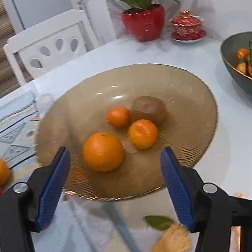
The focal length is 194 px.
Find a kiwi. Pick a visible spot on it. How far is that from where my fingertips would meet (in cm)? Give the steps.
Where the fingertips would meet: pixel (115, 155), depth ≈ 12.9 cm
Kiwi: pixel (150, 109), depth ≈ 30.3 cm
Ahead = object depth - fingertip depth = 30.3 - 12.9 = 17.4 cm
Right of the fingertips ≈ 5.6 cm
Down from the fingertips ≈ -2.5 cm
Distance = √(ahead² + right² + down²) = √(17.4² + 5.6² + (-2.5)²) = 18.4 cm
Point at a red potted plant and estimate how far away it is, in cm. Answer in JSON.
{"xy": [144, 22], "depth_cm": 59.4}
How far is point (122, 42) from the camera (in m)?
0.719
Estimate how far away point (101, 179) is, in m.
0.261
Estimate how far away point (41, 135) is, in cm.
28.7
